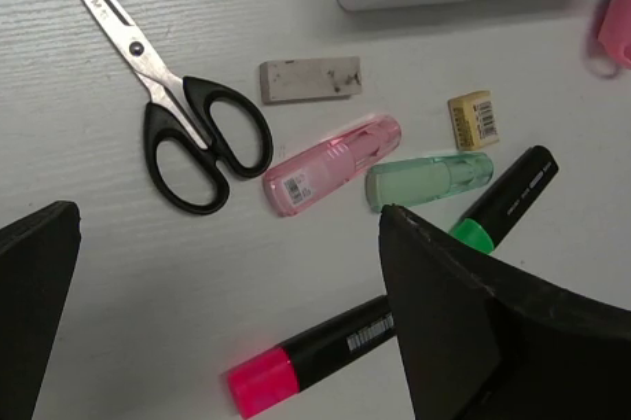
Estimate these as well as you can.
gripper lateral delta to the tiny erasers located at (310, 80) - Right: 38 millimeters.
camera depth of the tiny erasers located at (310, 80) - 280 millimeters.
